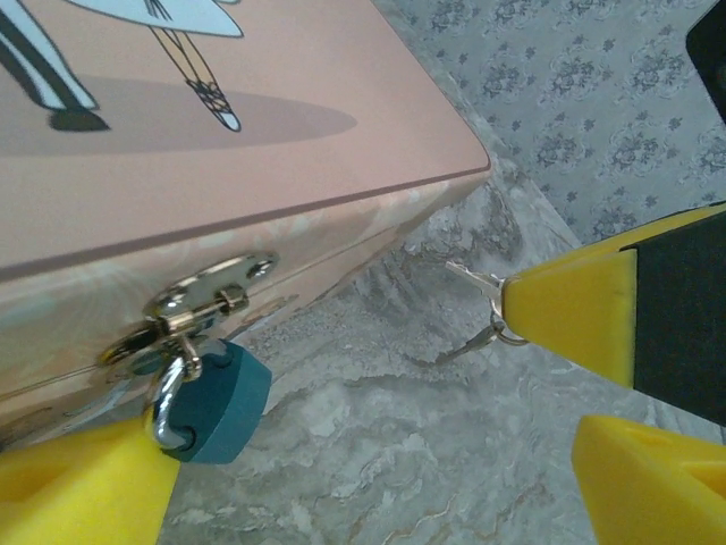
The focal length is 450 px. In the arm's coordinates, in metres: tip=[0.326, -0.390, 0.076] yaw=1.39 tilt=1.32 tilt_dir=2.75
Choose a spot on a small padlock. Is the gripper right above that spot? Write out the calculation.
Small padlock: at (211, 402)
Spot straight below the gripper: (247, 509)
Gap right in the image ≈ -0.030 m
Gap up in the image ≈ 0.005 m
Image right, in the arm's axes = (cos(yaw), sin(yaw)) = (cos(1.39), sin(1.39)) = (0.180, 0.984)
Image up, in the arm's axes = (-sin(yaw), cos(yaw)) = (-0.984, 0.180)
Move = gap right × image right + gap up × image up = -0.030 × (0.180, 0.984) + 0.005 × (-0.984, 0.180) = (-0.010, -0.029) m
Target = tip + move = (0.326, -0.390) + (-0.010, -0.029) = (0.316, -0.419) m
Distance to move = √((-0.010)² + (-0.029)²) = 0.031 m
Lined up (within 0.02 m)? 0.031 ≥ 0.02, so no
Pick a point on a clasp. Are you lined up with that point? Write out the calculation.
Clasp: at (204, 304)
Spot straight below the gripper: (247, 509)
Gap right in the image ≈ -0.045 m
Gap up in the image ≈ 0.005 m
Image right, in the arm's axes = (cos(yaw), sin(yaw)) = (cos(1.39), sin(1.39)) = (0.180, 0.984)
Image up, in the arm's axes = (-sin(yaw), cos(yaw)) = (-0.984, 0.180)
Move = gap right × image right + gap up × image up = -0.045 × (0.180, 0.984) + 0.005 × (-0.984, 0.180) = (-0.013, -0.043) m
Target = tip + move = (0.326, -0.390) + (-0.013, -0.043) = (0.313, -0.433) m
Distance to move = √((-0.013)² + (-0.043)²) = 0.045 m
Lined up (within 0.02 m)? 0.045 ≥ 0.02, so no
